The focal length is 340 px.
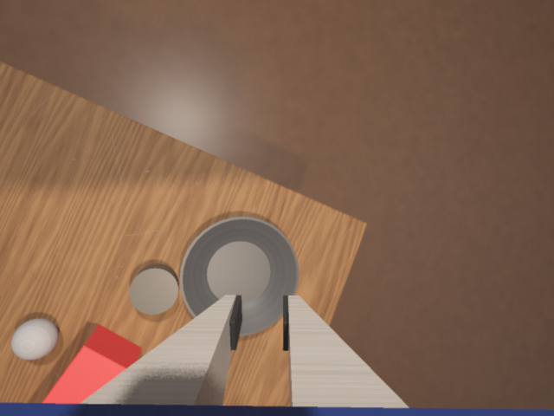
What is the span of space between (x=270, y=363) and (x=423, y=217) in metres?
1.341

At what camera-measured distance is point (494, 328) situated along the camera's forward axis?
1.690 metres

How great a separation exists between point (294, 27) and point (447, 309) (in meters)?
1.452

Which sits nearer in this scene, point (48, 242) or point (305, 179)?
point (48, 242)

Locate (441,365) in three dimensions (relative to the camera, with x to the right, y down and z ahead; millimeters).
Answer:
(782, 749, 1612)

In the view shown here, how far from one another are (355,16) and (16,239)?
153.0 centimetres

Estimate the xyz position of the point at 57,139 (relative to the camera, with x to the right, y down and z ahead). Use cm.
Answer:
(-23.8, -7.5, 36.8)

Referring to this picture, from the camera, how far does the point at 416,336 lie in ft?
5.167

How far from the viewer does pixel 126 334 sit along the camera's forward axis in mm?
389

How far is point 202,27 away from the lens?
4.275ft

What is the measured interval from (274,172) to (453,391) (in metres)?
1.364

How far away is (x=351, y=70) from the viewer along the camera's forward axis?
1.465 metres

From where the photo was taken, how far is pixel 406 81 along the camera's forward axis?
153.6 cm

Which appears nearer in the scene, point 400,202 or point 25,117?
point 25,117

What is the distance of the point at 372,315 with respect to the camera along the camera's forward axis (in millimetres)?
1514

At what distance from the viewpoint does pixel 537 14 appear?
1.723 m

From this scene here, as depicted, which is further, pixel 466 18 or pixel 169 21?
pixel 466 18
